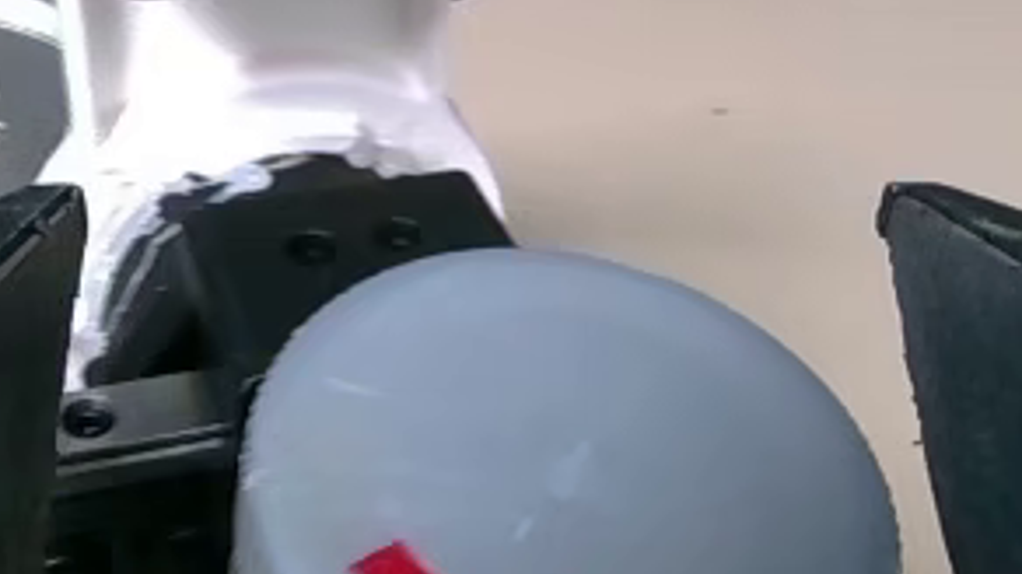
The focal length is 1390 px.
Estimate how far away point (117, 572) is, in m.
0.12
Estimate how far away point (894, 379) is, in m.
0.36
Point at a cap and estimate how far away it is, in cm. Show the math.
Pixel: (565, 540)
Edge pixels: (236, 519), (897, 549)
Apparent size = sqrt((897 - 236)^2 + (549 - 519)^2) = 662 px
Actual size ≈ 4.7 cm
Distance = focal length * actual size / apparent size = 1390 * 4.7 / 662 = 9.9 cm
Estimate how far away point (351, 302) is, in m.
0.11
